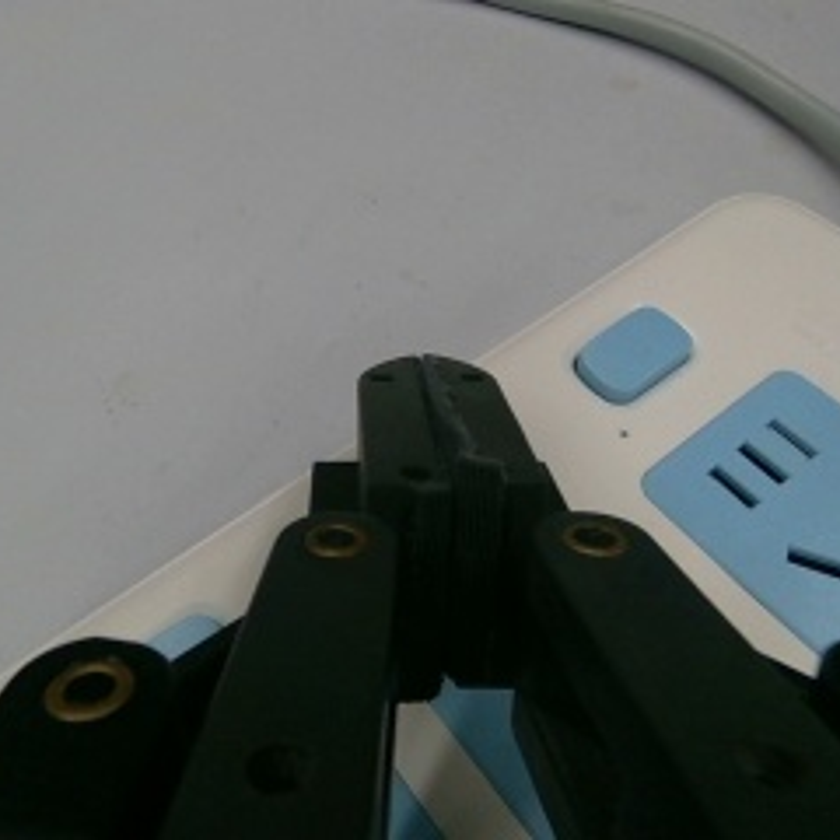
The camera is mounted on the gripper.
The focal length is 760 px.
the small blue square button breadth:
1.1 cm
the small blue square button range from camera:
11.6 cm
